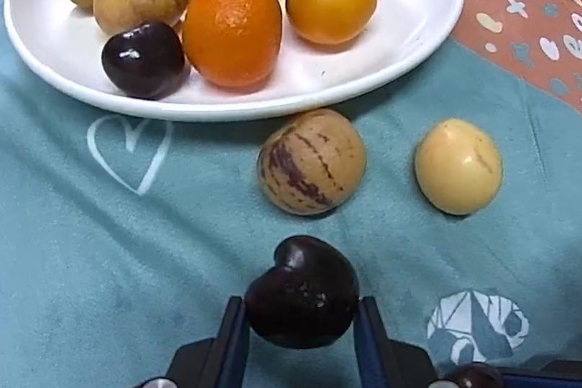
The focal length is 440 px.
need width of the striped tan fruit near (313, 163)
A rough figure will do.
4 cm
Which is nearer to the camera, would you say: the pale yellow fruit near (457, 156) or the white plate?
the pale yellow fruit
